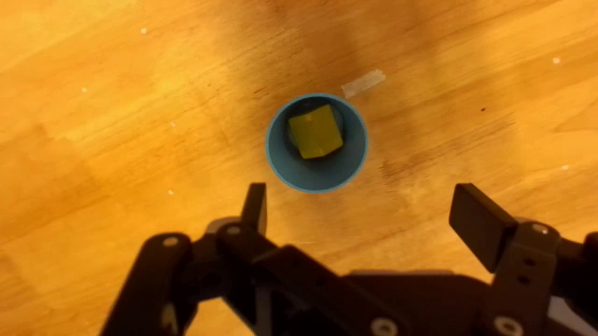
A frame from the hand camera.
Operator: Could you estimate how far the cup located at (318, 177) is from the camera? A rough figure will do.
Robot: 29 cm
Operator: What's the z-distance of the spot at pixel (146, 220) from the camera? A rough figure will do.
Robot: 39 cm
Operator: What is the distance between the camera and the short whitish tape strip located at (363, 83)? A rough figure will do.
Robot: 34 cm
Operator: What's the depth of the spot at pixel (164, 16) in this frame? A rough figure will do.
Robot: 33 cm
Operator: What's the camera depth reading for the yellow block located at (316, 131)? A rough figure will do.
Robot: 31 cm
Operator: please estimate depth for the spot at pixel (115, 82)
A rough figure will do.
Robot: 35 cm
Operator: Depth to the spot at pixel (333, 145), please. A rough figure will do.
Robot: 31 cm
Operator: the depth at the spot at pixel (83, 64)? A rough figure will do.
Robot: 34 cm
